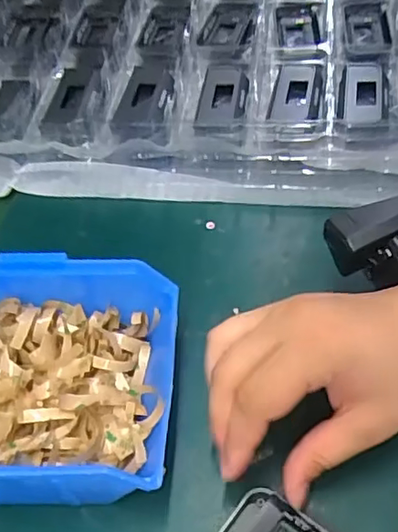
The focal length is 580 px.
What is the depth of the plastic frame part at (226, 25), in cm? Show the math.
Opposite edges: (202, 27), (254, 27)
Real size ≈ 4.6 cm
Apparent size = 254 - 202 = 52 px
Distance = focal length · real size / apparent size = 580 · 4.6 / 52 = 51.3 cm
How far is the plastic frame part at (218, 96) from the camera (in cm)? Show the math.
Opposite edges: (221, 64), (221, 129)
Real size ≈ 5.1 cm
Apparent size = 129 - 64 = 65 px
Distance = focal length · real size / apparent size = 580 · 5.1 / 65 = 45.5 cm
